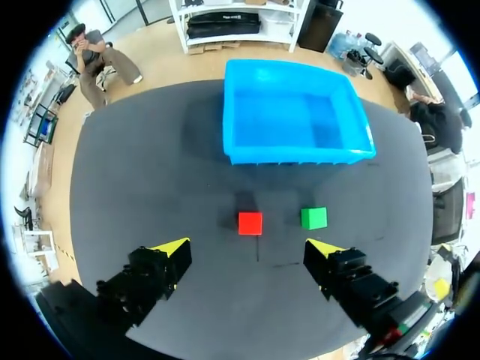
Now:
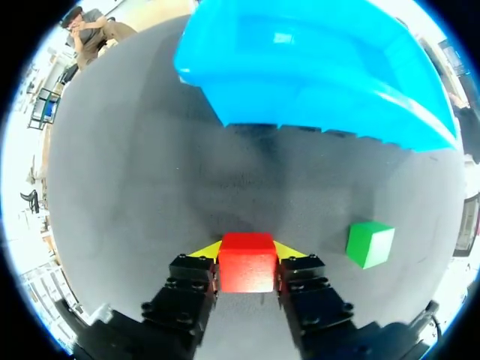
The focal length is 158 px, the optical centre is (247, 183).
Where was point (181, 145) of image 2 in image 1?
[210, 173]
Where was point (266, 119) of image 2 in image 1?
[251, 161]
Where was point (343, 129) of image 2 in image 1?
[289, 161]
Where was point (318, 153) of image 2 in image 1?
[277, 174]
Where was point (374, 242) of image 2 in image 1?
[311, 216]
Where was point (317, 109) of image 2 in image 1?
[271, 157]
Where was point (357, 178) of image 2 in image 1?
[300, 184]
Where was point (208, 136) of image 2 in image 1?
[224, 170]
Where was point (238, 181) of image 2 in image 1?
[240, 190]
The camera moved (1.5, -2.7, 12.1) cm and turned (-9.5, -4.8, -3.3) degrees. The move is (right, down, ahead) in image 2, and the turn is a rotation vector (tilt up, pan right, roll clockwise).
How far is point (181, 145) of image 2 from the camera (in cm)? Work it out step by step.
Same point in image 1: (210, 173)
Lens distortion: too large to triangulate
Depth ≈ 10.6 cm
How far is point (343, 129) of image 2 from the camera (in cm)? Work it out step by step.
Same point in image 1: (289, 161)
Lens distortion: too large to triangulate
Depth ≈ 9.6 cm
